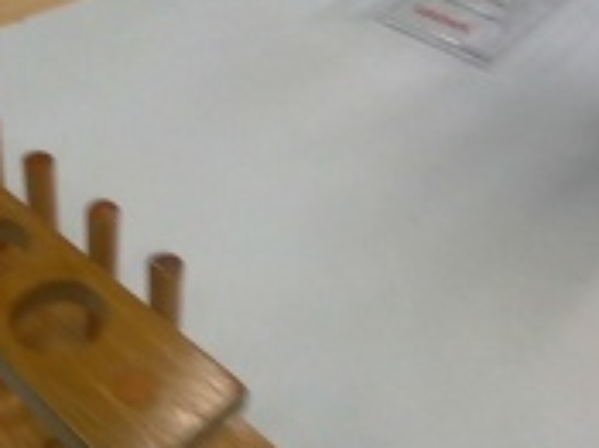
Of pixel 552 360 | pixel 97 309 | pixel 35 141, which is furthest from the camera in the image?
pixel 35 141

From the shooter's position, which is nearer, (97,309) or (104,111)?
(97,309)

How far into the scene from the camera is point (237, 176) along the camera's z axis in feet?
1.156

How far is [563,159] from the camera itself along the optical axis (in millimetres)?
399

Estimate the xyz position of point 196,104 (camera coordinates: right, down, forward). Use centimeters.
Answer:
(-5.5, -6.4, 39.0)

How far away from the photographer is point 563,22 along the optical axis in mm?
515

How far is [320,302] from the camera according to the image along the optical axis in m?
0.304

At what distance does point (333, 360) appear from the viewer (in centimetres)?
28.4

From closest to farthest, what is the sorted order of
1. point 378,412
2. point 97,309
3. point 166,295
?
1. point 97,309
2. point 166,295
3. point 378,412

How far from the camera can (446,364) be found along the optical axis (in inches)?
11.45

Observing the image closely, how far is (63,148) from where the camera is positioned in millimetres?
349

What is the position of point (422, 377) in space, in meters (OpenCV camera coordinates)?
(0.045, 0.057, 0.285)

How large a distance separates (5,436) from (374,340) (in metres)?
0.139

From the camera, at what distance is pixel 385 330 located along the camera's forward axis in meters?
0.298

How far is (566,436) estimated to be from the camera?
0.275m

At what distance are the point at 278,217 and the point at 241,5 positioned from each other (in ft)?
0.655

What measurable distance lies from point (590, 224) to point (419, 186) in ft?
0.266

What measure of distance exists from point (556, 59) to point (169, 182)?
0.892 feet

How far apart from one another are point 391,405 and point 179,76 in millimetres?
220

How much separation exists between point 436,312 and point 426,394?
1.61 inches

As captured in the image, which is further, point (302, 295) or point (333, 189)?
point (333, 189)

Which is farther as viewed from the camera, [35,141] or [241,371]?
[35,141]

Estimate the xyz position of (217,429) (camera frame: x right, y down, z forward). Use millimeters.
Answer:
(-18, 45, 167)
